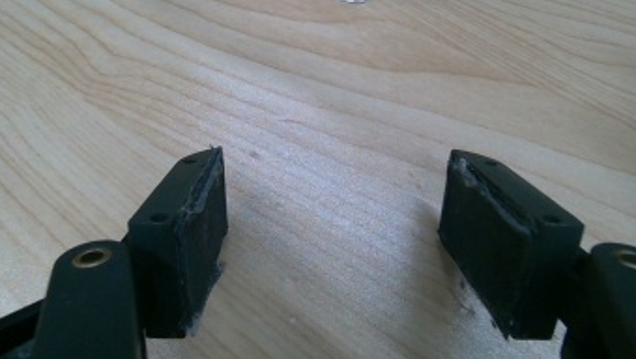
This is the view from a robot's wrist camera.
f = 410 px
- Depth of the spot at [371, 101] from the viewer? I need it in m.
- About 0.128 m
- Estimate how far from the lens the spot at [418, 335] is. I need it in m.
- About 0.097 m
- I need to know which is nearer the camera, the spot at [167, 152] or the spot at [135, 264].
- The spot at [135, 264]
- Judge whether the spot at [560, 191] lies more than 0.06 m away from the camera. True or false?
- True
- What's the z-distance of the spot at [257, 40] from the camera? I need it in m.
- About 0.139 m
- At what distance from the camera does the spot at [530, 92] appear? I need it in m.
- About 0.132 m
